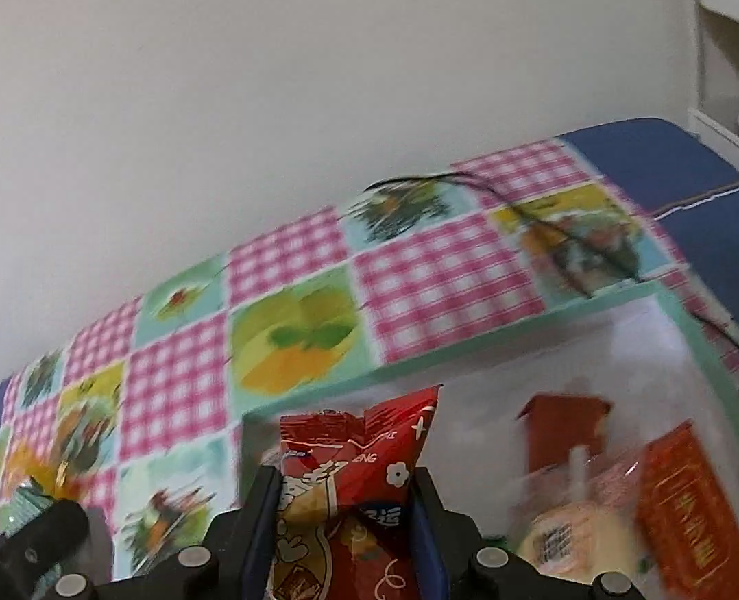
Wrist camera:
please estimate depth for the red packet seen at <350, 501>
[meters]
0.096

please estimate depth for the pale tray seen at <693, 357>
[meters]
0.204

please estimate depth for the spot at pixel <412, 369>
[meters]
0.256

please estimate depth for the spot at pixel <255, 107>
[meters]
0.371

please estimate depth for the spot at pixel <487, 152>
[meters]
0.435

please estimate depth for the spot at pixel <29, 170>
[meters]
0.346

